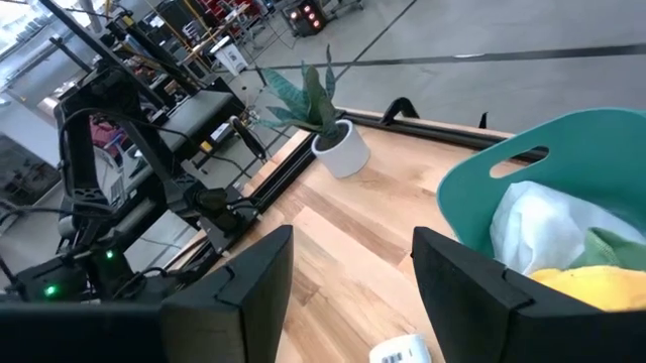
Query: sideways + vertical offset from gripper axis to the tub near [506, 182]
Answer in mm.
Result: right 194 millimeters, down 71 millimeters
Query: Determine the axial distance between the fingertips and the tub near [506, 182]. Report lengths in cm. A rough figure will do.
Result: 25 centimeters
